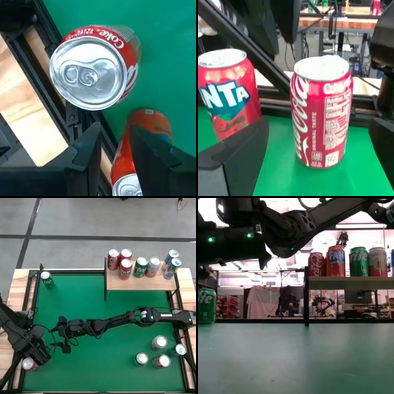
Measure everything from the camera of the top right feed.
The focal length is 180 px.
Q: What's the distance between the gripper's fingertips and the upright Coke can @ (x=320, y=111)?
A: 0.056 m
